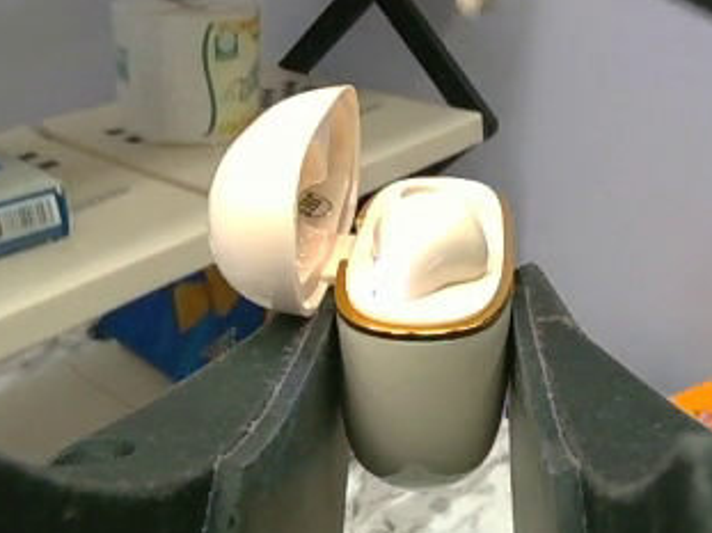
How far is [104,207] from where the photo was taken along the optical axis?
0.550 m

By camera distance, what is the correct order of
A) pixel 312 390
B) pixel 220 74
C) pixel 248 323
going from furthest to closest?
pixel 248 323, pixel 220 74, pixel 312 390

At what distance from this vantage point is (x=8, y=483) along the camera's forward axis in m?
0.044

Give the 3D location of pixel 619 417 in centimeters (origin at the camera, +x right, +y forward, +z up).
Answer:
(2.5, 8.4, -1.4)

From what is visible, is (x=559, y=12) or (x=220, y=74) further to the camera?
(x=559, y=12)

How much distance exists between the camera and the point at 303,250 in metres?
0.121

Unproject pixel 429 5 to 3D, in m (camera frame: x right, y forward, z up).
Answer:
(0.062, 0.753, 0.224)

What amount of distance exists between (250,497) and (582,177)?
2.293 feet

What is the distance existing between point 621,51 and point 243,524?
0.665 metres

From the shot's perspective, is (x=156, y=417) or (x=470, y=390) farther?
(x=470, y=390)

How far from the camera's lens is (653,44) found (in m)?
0.661

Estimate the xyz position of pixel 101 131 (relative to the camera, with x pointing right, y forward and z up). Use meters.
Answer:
(-0.183, 0.671, 0.099)

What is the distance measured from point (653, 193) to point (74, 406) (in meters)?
0.488

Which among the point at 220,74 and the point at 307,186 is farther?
the point at 220,74

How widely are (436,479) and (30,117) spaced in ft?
2.401

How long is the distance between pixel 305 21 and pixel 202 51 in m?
0.222

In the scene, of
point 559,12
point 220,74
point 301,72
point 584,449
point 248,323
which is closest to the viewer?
point 584,449

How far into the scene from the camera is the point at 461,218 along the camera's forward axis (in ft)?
0.379

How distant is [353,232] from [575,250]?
2.205 ft

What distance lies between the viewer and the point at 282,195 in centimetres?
10.8

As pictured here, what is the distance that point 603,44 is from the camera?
68.3 cm

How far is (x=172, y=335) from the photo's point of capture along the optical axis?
77.6 centimetres

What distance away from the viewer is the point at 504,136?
0.768 meters
